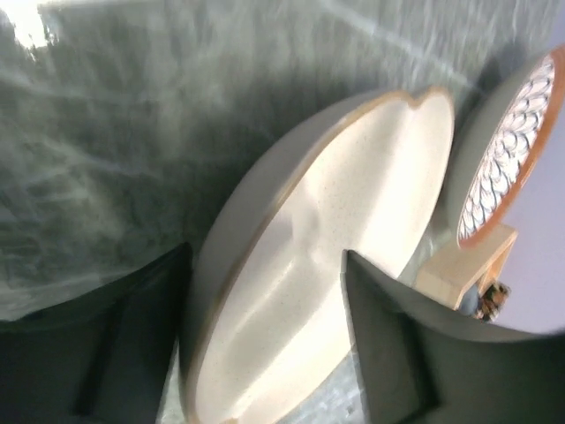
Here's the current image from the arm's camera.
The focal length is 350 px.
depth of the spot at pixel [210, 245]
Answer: approx. 12.5 cm
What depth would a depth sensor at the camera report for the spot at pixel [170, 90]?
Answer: approx. 12.3 cm
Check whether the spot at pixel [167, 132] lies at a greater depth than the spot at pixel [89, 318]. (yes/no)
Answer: yes
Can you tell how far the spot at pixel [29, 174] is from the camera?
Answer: approx. 10.5 cm
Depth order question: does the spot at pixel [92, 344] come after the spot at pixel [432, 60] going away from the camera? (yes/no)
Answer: no
